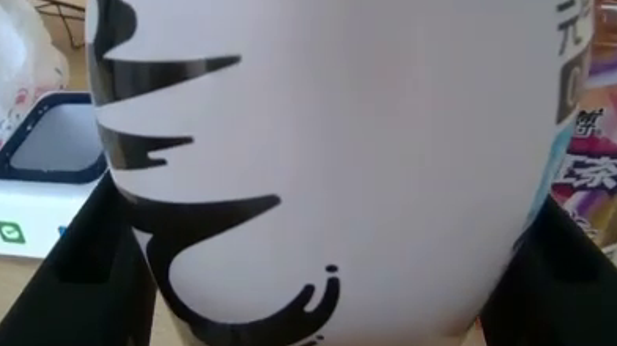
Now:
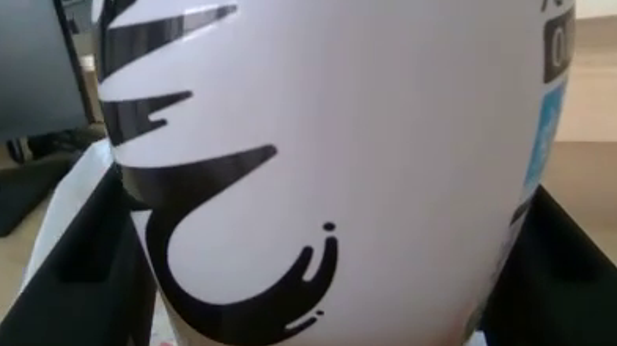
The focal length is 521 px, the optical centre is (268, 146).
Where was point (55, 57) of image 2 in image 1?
out of view
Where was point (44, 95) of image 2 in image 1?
out of view
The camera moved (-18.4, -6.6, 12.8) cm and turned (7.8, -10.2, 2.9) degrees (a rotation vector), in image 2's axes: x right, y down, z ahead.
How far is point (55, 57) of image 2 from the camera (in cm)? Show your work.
Match in image 1: out of view, so can't triangulate
Estimated depth ≈ 61.7 cm
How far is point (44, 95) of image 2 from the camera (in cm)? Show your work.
Match in image 1: out of view, so can't triangulate
Estimated depth ≈ 63.4 cm
